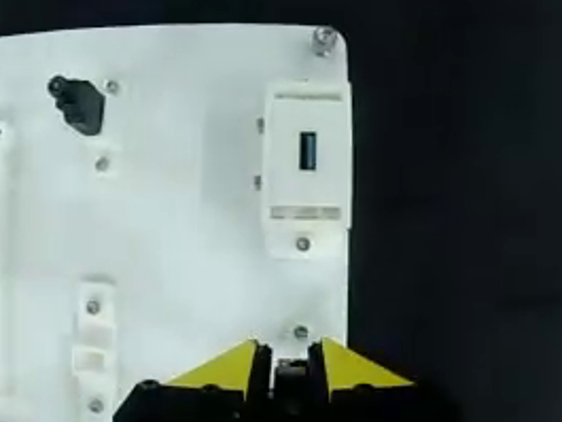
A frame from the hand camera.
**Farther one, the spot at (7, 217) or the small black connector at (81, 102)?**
The spot at (7, 217).

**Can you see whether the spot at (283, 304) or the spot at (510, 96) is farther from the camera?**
The spot at (510, 96).

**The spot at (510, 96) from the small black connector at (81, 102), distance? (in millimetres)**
Approx. 172 mm.

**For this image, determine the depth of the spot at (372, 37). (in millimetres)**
Approx. 177 mm.

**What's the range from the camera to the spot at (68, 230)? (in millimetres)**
Approx. 157 mm.

